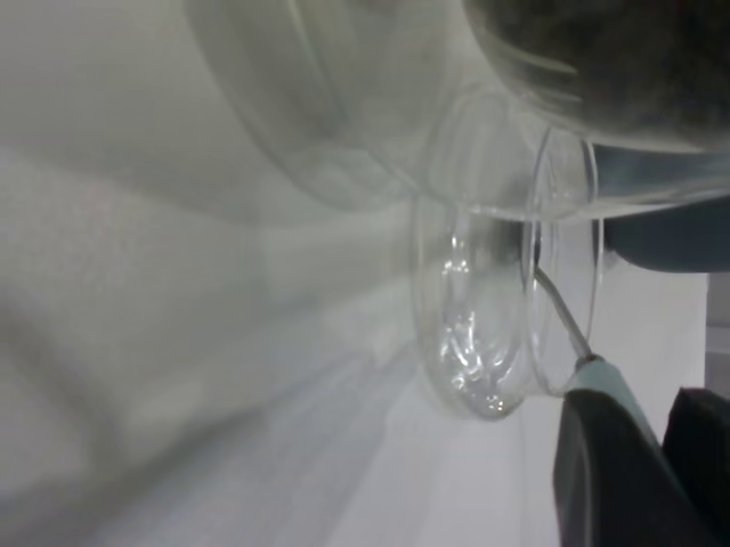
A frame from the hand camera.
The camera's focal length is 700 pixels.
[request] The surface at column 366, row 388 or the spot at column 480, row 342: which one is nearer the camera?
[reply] surface at column 366, row 388
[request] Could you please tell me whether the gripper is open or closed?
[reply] Closed on a handle
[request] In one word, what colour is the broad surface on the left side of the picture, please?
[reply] White
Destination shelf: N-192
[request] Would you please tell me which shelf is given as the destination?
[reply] N-192
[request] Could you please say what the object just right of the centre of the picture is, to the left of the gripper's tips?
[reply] A clear round container
